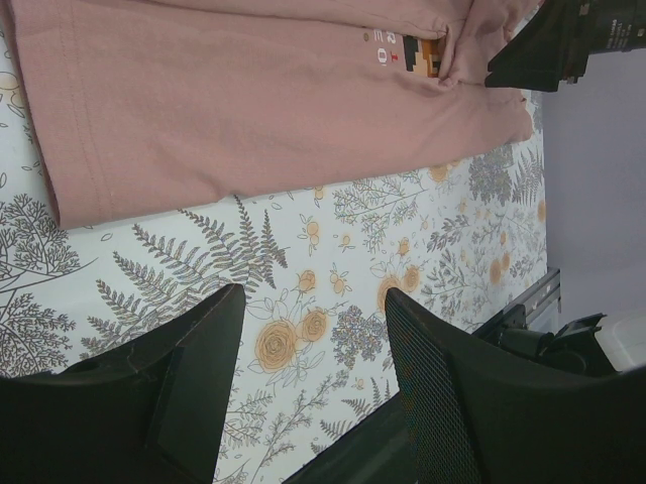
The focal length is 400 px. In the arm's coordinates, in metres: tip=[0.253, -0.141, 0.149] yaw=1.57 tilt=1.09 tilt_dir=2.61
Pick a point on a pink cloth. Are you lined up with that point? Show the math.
Pink cloth: at (169, 105)
Spot straight below the gripper: (162, 273)
Error right in the picture: about 0.000 m
Error up in the picture: about 0.102 m
Picture right, in the arm's axes = (cos(yaw), sin(yaw)) = (cos(1.57), sin(1.57)) = (0.001, 1.000)
Picture up, in the arm's axes = (-sin(yaw), cos(yaw)) = (-1.000, 0.001)
Move = error right * picture right + error up * picture up = 0.000 * (0.001, 1.000) + 0.102 * (-1.000, 0.001) = (-0.102, 0.000) m
Target = tip + move = (0.253, -0.141) + (-0.102, 0.000) = (0.151, -0.141) m
Length of the move = sqrt((-0.102)^2 + 0.000^2) = 0.102 m
Lined up (within 0.02 m)? 0.102 >= 0.02, so no
